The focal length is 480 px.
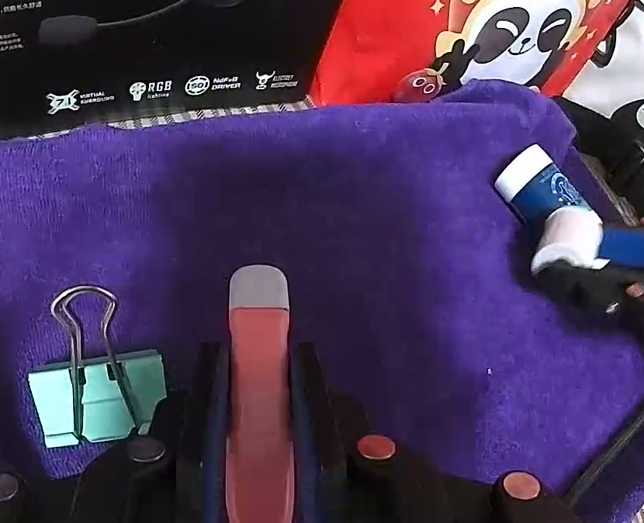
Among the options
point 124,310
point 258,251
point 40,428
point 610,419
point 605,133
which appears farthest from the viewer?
point 605,133

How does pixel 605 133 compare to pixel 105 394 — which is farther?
pixel 605 133

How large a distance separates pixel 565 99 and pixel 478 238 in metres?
0.182

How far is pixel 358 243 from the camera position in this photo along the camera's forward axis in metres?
0.203

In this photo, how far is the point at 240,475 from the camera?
0.102 m

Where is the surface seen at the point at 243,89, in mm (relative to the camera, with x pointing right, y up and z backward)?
(-38, 85, -221)

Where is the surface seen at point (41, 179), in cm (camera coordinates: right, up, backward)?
(-9.4, 2.7, -13.9)

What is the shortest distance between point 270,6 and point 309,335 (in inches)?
5.47

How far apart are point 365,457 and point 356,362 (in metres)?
0.101

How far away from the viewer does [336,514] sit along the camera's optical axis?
0.066 meters

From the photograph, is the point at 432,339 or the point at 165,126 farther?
the point at 432,339

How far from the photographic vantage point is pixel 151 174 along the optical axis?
161 mm

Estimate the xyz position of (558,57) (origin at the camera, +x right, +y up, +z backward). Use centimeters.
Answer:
(17.4, 14.0, -28.7)

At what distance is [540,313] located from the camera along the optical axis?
0.222 m

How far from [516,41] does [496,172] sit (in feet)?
0.260

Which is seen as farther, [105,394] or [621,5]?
[621,5]

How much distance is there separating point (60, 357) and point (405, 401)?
0.410 feet

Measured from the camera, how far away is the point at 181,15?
167mm

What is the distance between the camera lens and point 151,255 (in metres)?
0.166

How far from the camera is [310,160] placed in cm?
19.6

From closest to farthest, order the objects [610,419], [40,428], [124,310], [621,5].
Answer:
1. [40,428]
2. [124,310]
3. [610,419]
4. [621,5]

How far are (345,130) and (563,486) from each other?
0.618 ft

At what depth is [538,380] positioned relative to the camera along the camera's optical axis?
7.91 inches
